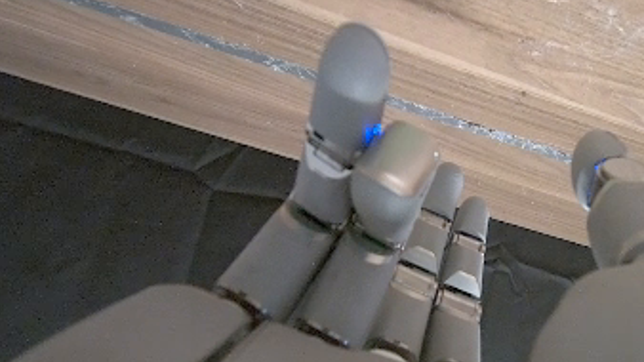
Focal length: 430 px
Give me the range from the camera to pixel [498, 239]. Answer in a sentence.

The picture puts pixel [498, 239] at a depth of 0.583 m.

depth from camera for pixel [431, 44]
Answer in a sentence.

Along the camera's viewing axis, pixel [431, 44] is 0.256 m out.

Could you figure out which of pixel [50, 130] and pixel [450, 117] is farther away? Answer in a sentence.

In terms of distance to the camera, between pixel [50, 130] and pixel [450, 117] the larger belongs to pixel [50, 130].

